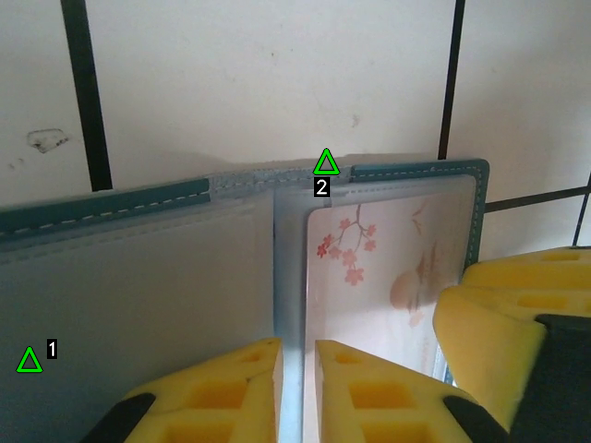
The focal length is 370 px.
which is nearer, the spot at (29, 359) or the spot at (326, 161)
The spot at (29, 359), by the look of it.
